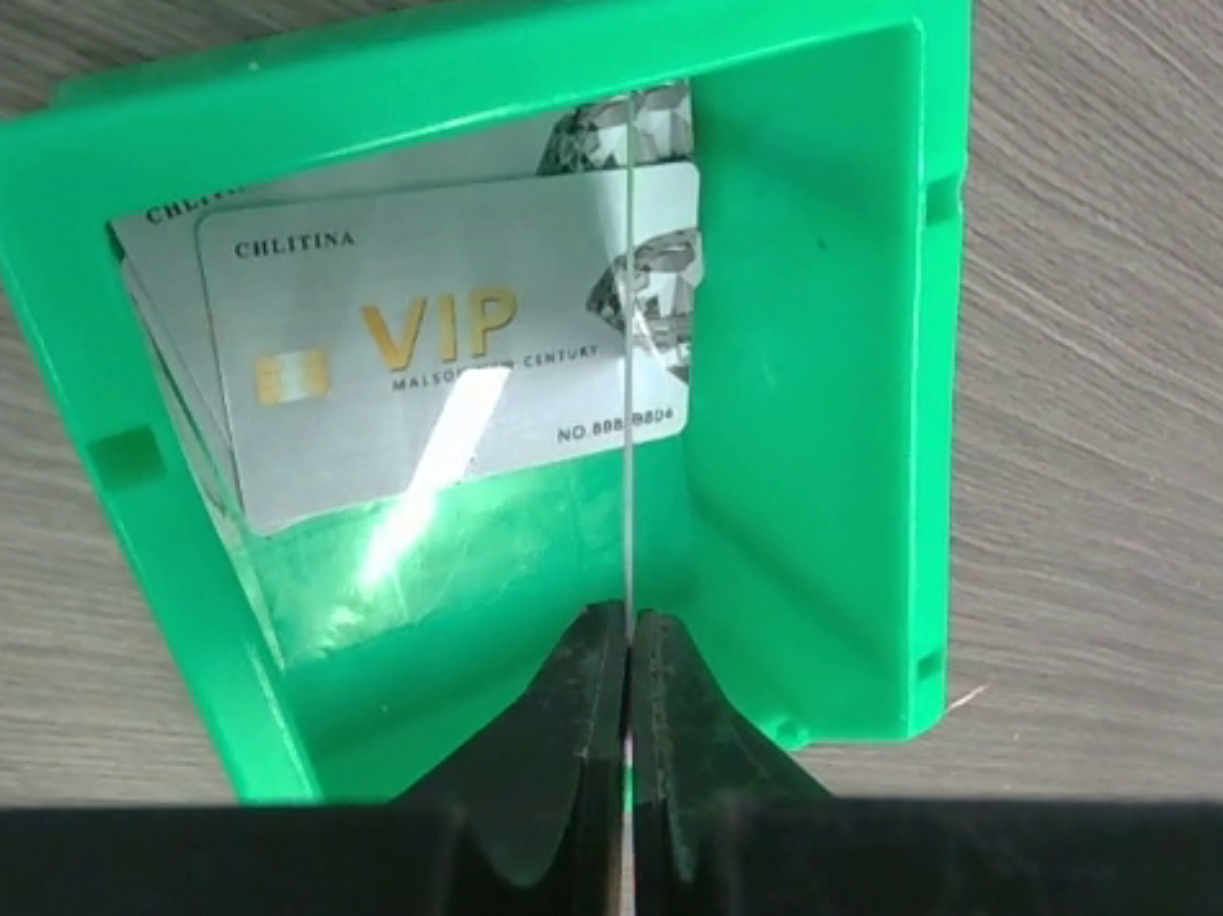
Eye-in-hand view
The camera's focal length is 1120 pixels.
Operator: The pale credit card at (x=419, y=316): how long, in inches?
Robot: roughly 3.3 inches
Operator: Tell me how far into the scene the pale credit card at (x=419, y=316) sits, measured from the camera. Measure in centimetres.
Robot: roughly 18.6 centimetres
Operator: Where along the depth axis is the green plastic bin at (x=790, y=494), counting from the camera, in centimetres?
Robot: roughly 21.8 centimetres
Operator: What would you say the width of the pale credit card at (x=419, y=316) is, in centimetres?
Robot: roughly 5.2 centimetres
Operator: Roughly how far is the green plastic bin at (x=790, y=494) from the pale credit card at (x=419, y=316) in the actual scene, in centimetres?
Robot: roughly 7.9 centimetres
